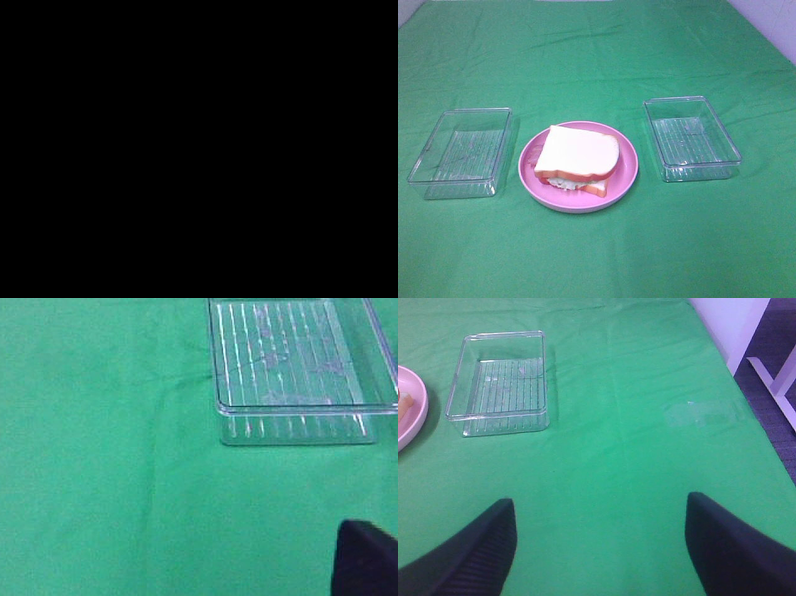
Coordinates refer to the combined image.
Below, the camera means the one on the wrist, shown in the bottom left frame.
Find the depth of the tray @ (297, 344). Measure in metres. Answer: 0.518 m
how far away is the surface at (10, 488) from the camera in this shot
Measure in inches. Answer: 16.3 in
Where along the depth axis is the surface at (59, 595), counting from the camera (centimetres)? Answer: 36.8 cm
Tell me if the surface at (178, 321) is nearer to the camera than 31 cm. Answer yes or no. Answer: no
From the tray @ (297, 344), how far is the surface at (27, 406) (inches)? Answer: 9.5 in
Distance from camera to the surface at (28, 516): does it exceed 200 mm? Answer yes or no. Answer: yes
